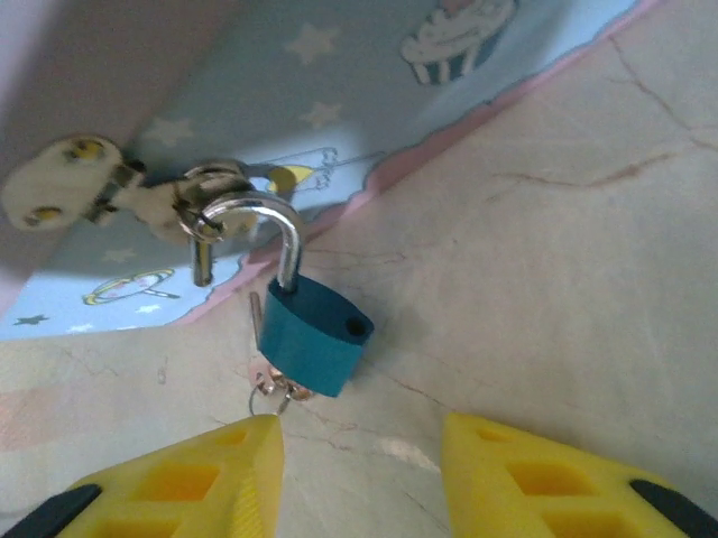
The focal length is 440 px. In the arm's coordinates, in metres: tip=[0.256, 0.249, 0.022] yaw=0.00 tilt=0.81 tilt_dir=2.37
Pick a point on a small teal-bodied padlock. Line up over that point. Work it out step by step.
Small teal-bodied padlock: at (315, 333)
Spot straight below the gripper: (393, 422)
Error right in the picture ≈ -0.006 m
Error up in the picture ≈ 0.022 m
Picture right, in the arm's axes = (cos(yaw), sin(yaw)) = (cos(0.00), sin(0.00)) = (1.000, 0.000)
Picture up, in the arm's axes = (-sin(yaw), cos(yaw)) = (0.000, 1.000)
Move = error right × picture right + error up × picture up = -0.006 × (1.000, 0.000) + 0.022 × (0.000, 1.000) = (-0.006, 0.022) m
Goal = tip + move = (0.256, 0.249) + (-0.006, 0.022) = (0.250, 0.271) m
Length of the move = √((-0.006)² + 0.022²) = 0.023 m
Lined up before moving (within 0.02 m)? 0.023 ≥ 0.02, so no
